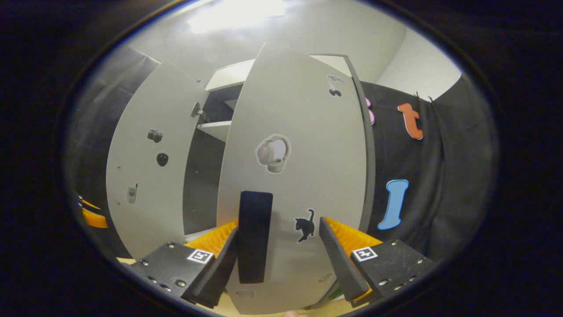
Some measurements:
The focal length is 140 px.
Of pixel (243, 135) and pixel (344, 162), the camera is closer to pixel (243, 135).
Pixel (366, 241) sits 8.2 cm from the camera.
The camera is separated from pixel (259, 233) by 11.9 cm.
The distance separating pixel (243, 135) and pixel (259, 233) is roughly 12.4 cm.
